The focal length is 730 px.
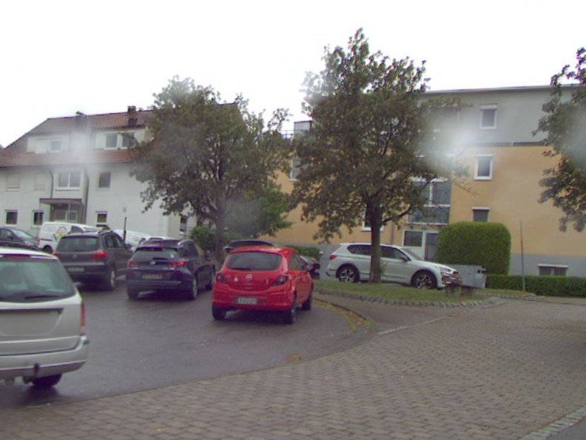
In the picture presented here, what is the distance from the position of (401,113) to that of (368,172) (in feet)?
6.74

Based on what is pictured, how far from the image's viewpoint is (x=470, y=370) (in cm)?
1006

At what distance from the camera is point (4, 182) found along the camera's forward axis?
5469cm

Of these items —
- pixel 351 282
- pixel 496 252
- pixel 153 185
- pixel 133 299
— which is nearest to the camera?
pixel 133 299

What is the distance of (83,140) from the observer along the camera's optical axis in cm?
5439

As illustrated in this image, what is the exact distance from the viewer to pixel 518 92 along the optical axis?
1649 inches

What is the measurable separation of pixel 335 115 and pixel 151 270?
27.7ft

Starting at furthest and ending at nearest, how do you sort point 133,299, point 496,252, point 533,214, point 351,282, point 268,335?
point 533,214 → point 496,252 → point 351,282 → point 133,299 → point 268,335

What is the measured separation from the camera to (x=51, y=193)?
5239 centimetres

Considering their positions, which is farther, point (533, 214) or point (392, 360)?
point (533, 214)

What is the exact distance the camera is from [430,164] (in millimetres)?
22215

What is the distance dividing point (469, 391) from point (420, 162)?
549 inches

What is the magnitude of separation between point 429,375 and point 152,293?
10896mm

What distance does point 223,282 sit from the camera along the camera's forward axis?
14.7m

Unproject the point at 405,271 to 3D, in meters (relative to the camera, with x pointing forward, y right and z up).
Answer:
(27.28, 3.91, -1.80)

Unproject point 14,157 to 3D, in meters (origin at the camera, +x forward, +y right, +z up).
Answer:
(54.60, -21.64, 4.83)

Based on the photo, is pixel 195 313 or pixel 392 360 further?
pixel 195 313

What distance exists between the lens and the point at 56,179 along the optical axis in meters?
52.0

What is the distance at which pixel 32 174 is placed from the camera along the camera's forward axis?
175 feet

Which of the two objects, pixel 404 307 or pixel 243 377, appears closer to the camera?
pixel 243 377

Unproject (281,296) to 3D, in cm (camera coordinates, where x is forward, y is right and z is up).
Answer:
(1447, -26, -143)

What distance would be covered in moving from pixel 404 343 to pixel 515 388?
135 inches

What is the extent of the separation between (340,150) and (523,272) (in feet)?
52.7
